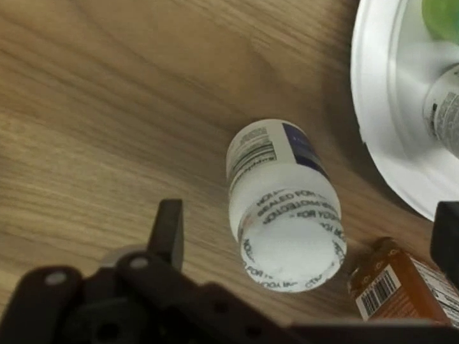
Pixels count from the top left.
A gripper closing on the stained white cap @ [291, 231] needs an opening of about 3.8 cm.
